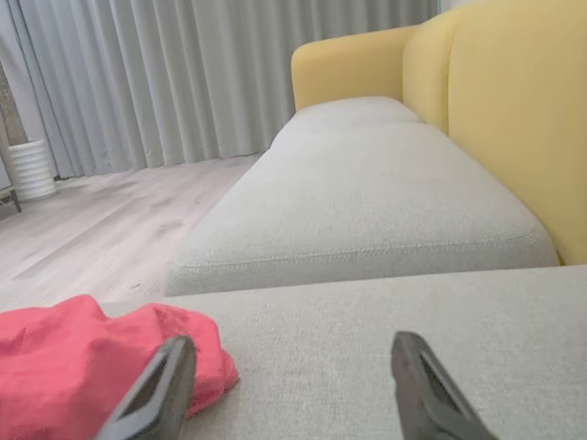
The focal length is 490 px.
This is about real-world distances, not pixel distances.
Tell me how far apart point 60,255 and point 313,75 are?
5.623 ft

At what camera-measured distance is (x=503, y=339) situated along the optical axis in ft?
1.044

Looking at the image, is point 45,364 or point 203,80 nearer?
point 45,364

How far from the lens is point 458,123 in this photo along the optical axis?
4.651 feet

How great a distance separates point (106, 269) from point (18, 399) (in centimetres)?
168.1

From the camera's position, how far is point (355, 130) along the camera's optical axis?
154.0cm

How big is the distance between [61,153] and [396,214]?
3.911 meters

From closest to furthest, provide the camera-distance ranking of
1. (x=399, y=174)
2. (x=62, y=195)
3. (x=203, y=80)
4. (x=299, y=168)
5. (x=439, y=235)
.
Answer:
(x=439, y=235), (x=399, y=174), (x=299, y=168), (x=62, y=195), (x=203, y=80)

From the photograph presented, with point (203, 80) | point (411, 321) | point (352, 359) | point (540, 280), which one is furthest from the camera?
point (203, 80)

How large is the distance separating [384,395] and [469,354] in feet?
0.227

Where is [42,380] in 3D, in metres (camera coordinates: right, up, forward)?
(-0.112, -0.070, 0.205)

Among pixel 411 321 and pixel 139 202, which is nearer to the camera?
pixel 411 321

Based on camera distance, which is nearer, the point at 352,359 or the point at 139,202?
the point at 352,359

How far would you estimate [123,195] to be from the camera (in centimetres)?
312.2

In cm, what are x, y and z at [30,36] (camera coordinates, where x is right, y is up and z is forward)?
(-190.6, 131.5, 376.6)

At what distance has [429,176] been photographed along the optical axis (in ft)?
2.845

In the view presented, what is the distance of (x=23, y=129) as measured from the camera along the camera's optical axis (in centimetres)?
348.2

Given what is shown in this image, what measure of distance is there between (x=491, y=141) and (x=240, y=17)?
9.798 ft

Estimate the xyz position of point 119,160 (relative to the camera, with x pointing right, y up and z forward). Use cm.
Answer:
(-138.7, 46.4, 402.7)

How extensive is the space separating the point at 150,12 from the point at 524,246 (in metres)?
3.615

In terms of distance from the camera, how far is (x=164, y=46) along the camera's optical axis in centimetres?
375.0

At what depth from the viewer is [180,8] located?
3675 millimetres

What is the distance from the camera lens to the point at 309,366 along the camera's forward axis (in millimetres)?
314
